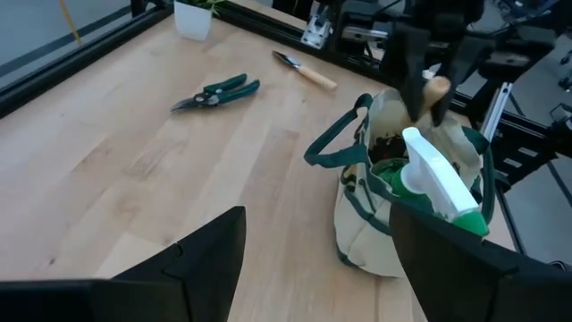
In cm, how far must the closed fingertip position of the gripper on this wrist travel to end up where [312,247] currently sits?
26.0

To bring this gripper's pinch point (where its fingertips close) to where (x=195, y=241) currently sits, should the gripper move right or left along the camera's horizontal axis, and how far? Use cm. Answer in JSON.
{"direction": "left", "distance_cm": 3.4}

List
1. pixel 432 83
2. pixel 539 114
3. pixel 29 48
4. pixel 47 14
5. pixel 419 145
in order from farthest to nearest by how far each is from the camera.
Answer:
pixel 539 114 → pixel 47 14 → pixel 29 48 → pixel 432 83 → pixel 419 145

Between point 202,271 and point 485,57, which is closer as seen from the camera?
point 202,271

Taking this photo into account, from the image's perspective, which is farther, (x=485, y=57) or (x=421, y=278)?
(x=485, y=57)

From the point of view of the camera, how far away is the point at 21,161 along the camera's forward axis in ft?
1.068

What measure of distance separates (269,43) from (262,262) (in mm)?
522

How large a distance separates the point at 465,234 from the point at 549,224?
261.5 cm

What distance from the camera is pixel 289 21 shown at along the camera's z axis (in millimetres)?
766

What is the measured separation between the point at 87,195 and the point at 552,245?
2.504 meters

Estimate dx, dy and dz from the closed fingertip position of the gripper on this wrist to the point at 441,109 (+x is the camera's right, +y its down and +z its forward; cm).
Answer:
(12.2, -6.6, 13.8)

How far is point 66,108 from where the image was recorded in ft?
1.279

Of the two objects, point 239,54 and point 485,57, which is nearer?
point 485,57

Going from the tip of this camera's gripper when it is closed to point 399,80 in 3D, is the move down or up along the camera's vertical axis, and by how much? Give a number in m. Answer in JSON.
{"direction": "up", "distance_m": 0.100}

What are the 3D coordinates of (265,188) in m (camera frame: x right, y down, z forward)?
(-0.030, 0.033, 0.395)

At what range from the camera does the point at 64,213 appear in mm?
303

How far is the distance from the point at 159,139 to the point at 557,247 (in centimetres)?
246.1

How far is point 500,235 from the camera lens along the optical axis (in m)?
0.454

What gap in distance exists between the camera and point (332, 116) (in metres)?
0.546

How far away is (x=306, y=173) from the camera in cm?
43.3

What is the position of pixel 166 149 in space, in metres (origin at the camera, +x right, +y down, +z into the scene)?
(-0.165, -0.019, 0.392)

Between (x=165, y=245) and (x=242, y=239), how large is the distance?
0.247 metres

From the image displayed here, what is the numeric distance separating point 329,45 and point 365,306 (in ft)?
1.880

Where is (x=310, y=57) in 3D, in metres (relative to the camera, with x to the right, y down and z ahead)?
(0.053, -0.248, 0.676)

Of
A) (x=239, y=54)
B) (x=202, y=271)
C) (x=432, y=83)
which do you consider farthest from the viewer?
(x=239, y=54)

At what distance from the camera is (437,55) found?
0.275m

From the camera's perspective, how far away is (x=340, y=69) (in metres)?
0.680
